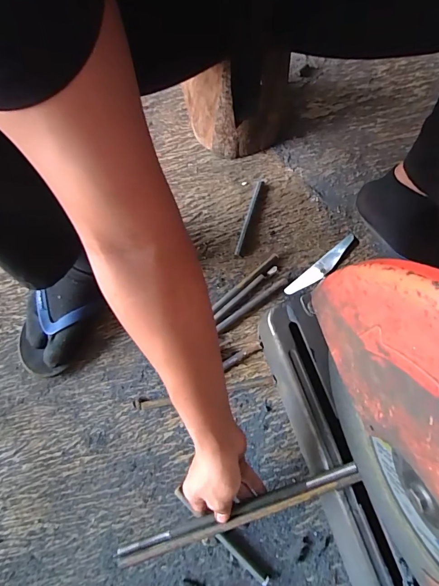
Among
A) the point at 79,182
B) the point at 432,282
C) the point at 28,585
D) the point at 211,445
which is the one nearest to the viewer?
the point at 432,282

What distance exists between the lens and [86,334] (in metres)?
0.523

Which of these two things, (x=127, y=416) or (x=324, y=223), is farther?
(x=324, y=223)

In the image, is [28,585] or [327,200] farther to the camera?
[327,200]

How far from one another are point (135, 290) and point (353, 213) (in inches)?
18.78

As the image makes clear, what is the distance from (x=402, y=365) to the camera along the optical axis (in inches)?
8.85

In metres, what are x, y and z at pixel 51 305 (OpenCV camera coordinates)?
(-0.244, 0.018, 0.509)

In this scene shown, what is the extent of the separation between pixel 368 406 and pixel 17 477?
1.565ft

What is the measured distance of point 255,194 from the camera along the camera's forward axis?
0.623 m

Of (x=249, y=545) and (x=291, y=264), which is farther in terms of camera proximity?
(x=291, y=264)

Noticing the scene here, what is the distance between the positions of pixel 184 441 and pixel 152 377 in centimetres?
10.3

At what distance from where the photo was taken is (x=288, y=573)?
45.8 cm

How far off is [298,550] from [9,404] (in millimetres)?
452

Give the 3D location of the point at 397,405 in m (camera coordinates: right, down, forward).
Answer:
(0.123, 0.077, 0.241)

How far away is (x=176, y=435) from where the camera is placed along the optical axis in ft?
1.656

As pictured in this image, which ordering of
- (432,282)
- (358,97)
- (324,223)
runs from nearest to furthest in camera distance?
1. (432,282)
2. (324,223)
3. (358,97)

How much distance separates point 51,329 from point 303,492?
398 millimetres

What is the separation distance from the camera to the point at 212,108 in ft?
1.860

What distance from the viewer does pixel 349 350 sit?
28.8 centimetres

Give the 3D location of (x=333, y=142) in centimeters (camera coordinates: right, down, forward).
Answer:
(21.8, -28.7, 67.0)

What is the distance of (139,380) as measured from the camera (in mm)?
526

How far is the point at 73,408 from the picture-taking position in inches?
20.20

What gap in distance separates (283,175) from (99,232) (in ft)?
1.547
